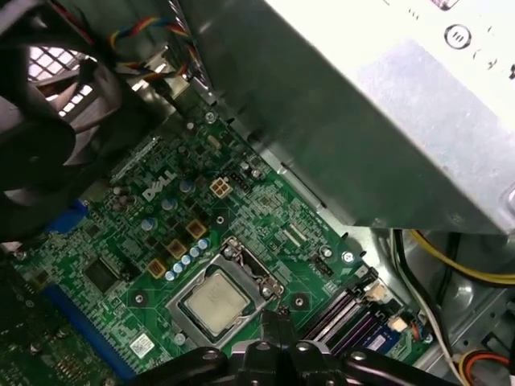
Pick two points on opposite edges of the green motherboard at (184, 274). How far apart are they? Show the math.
Actual span ≈ 16.1 cm
Endpoints: (113, 348), (280, 175)
Span in pixels = sqrt((280 - 113)^2 + (348 - 175)^2) = 240 px
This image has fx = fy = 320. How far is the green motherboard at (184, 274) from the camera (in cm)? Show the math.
Distance from the camera = focal length * actual span / span in pixels = 320 * 16.1 / 240 = 21.5 cm
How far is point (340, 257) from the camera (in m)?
0.212
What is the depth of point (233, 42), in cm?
11.7
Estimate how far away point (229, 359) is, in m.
0.105
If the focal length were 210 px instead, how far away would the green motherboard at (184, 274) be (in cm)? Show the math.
Distance from the camera = focal length * actual span / span in pixels = 210 * 16.1 / 240 = 14.1 cm
